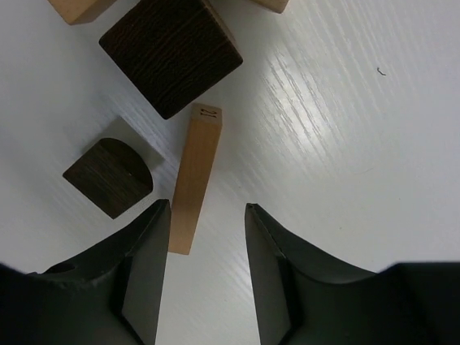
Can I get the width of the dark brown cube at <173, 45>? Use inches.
I'd put it at 1.2in.
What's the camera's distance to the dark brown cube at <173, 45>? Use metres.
Maybe 0.088m.
